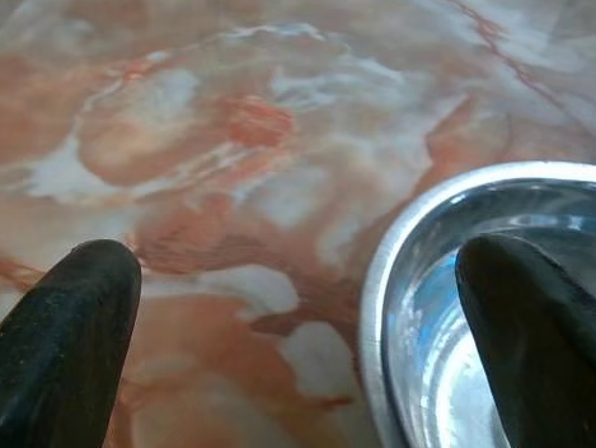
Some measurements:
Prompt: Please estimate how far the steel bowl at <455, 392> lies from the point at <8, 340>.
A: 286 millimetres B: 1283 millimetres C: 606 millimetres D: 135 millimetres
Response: D: 135 millimetres

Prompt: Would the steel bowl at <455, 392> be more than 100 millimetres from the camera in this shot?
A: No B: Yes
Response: B: Yes

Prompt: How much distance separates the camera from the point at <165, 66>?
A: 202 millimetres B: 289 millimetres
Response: B: 289 millimetres

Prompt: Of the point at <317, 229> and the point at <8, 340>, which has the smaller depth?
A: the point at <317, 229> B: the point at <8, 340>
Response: B: the point at <8, 340>

